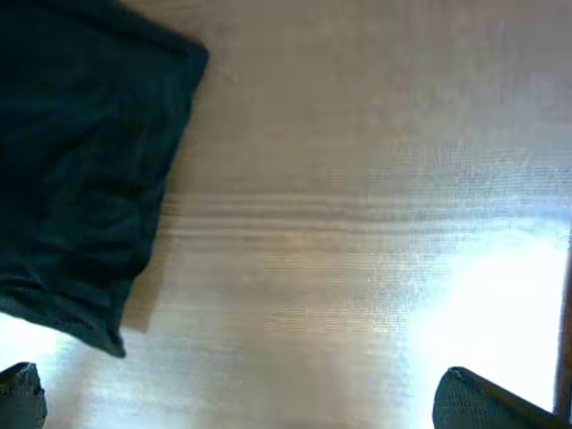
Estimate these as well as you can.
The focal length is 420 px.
what is distance of the black cloth @ <4, 131> to the camera
I need it in cm. -> Approx. 34.5 cm
how much sideways and how much vertical for the gripper to target the black cloth @ <4, 131>
I need it in cm. -> 19.5 cm to the left / 0.3 cm up
